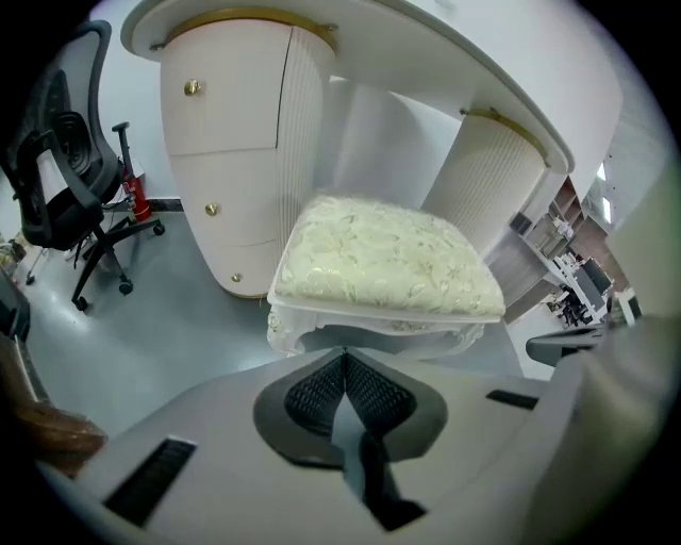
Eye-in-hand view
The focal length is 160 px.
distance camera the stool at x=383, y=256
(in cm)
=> 17.9 centimeters
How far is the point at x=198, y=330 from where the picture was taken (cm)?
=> 42.0 centimeters
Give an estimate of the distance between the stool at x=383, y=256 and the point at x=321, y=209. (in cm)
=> 11.9 centimeters
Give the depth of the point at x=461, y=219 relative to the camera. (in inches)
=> 13.9 inches
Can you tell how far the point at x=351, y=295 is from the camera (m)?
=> 0.156 meters
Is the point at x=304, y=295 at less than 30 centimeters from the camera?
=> yes
